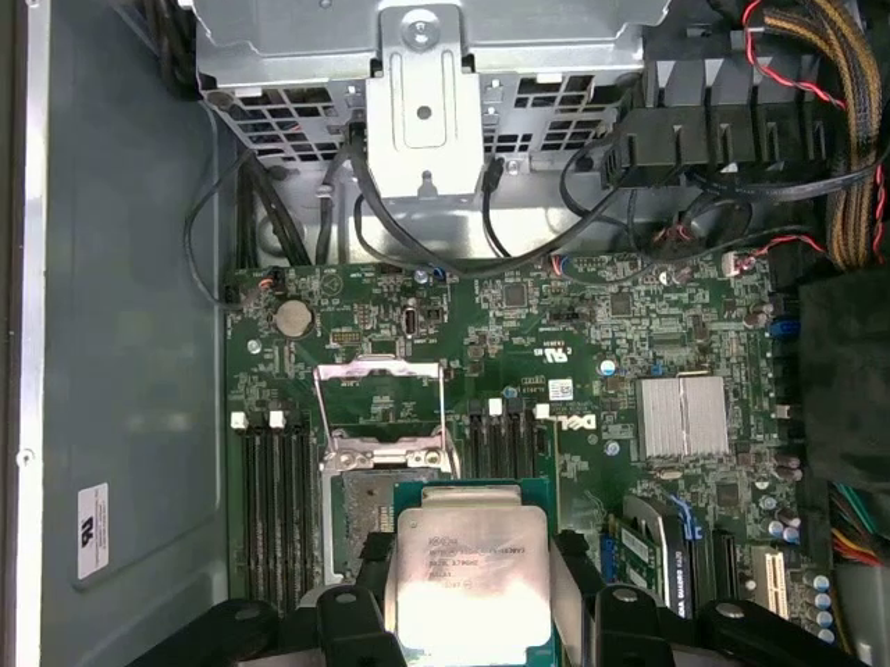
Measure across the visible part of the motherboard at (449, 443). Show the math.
Physical size ≈ 30.3 cm
Edge pixels: (228, 443), (783, 443)
Size in pixels = 783 - 228 = 555 px
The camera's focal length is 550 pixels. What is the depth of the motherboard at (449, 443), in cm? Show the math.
Distance from the camera = focal length · physical size / size in pixels = 550 · 30.3 / 555 = 30.0 cm
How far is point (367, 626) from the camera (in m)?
0.10
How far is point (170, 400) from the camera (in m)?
0.25
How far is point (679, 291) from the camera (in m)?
0.30
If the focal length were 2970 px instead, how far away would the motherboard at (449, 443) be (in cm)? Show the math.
Distance from the camera = focal length · physical size / size in pixels = 2970 · 30.3 / 555 = 162.1 cm
